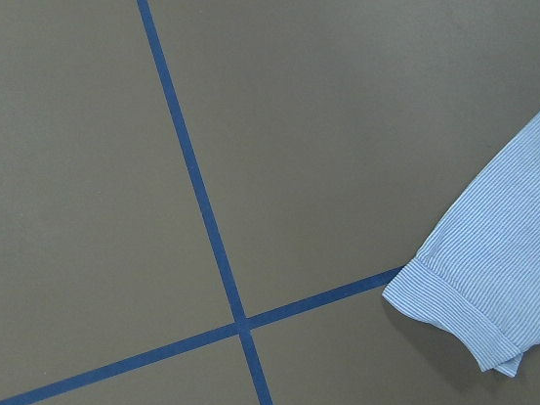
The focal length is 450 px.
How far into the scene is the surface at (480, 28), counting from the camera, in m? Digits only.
0.439
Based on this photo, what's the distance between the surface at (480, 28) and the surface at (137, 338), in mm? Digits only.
421
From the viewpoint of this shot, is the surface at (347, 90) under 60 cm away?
Yep
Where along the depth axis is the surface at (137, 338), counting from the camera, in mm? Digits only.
373
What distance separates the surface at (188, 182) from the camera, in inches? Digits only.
15.9
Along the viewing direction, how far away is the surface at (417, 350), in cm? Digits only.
37.1
